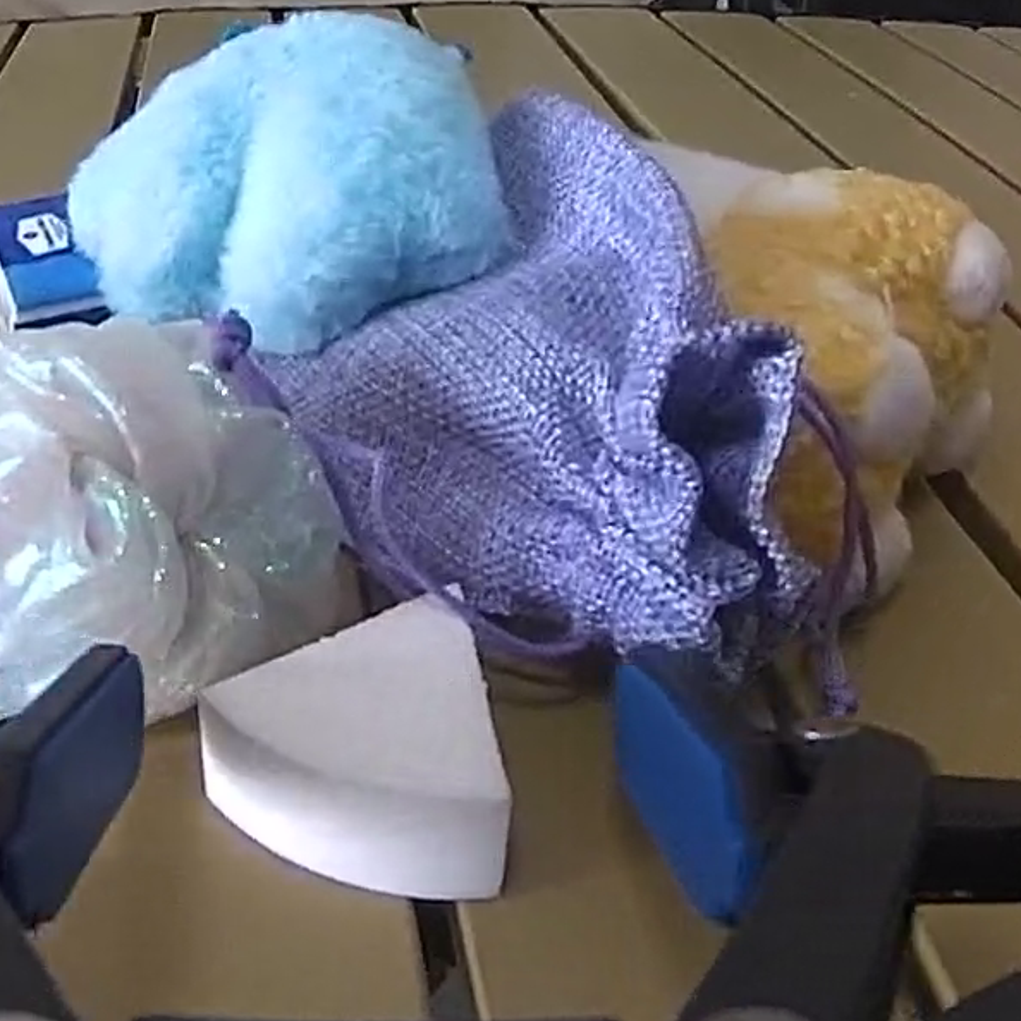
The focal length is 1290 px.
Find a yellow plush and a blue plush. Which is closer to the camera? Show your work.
Yellow plush: at (858, 275), depth ≈ 21.1 cm
Blue plush: at (291, 189), depth ≈ 23.7 cm
Comparison: 21.1 < 23.7
Closer to the camera: yellow plush
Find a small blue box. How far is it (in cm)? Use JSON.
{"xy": [33, 250], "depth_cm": 27.9}
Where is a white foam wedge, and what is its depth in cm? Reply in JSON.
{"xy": [360, 739], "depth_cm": 15.8}
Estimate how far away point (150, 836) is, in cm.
16.9
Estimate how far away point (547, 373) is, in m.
0.188
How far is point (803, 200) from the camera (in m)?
0.230
